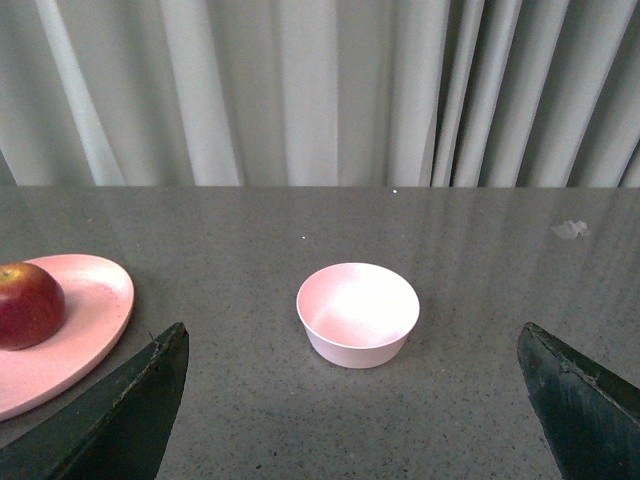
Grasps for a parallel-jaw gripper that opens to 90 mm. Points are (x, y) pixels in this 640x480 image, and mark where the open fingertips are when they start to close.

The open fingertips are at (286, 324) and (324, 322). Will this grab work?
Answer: Yes

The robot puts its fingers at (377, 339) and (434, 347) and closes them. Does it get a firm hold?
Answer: Yes

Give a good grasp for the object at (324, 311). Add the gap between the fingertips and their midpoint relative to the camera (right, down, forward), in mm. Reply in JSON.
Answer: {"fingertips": [[377, 317], [431, 326]], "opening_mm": 56, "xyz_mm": [88, 81, 419]}

